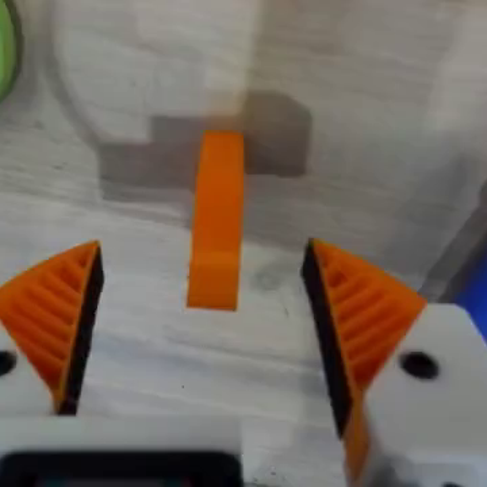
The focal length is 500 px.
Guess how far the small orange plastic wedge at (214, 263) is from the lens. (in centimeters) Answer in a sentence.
The distance from the camera to the small orange plastic wedge at (214, 263) is 18.9 centimeters.

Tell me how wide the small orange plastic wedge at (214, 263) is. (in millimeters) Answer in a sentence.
The breadth of the small orange plastic wedge at (214, 263) is about 19 millimeters.

